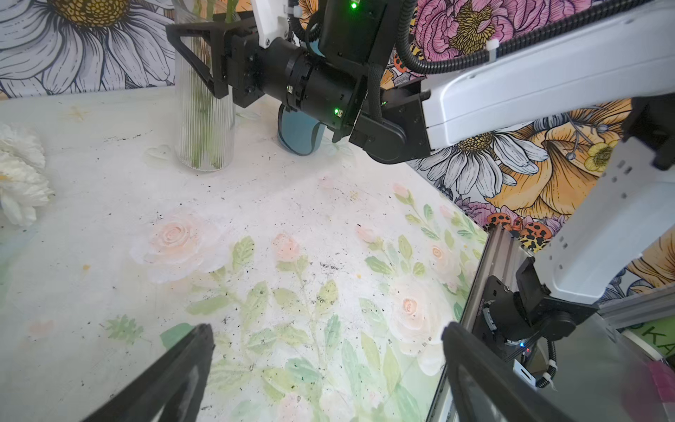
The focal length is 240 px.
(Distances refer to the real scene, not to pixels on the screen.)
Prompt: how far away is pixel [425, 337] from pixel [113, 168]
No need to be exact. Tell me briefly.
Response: It's about 21 in.

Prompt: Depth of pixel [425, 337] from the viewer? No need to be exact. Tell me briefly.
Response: It's about 14 in away.

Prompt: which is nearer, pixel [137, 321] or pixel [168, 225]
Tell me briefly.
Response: The closer one is pixel [137, 321].

